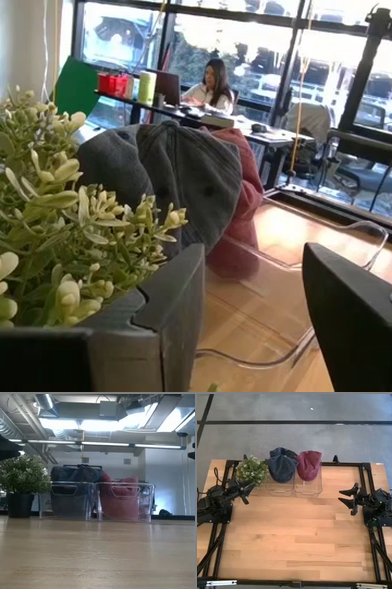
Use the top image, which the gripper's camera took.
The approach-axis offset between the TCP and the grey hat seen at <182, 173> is 20.0 cm.
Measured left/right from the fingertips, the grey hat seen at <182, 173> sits 4.2 cm to the left.
